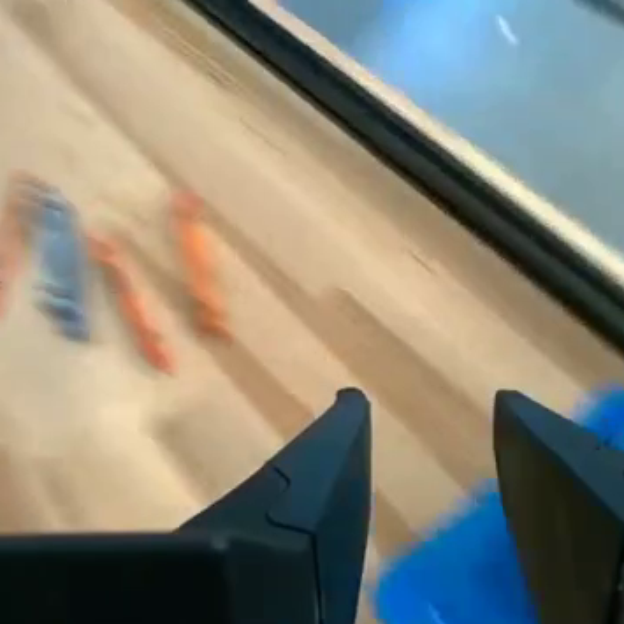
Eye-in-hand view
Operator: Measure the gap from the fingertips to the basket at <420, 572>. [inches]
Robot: approx 4 inches
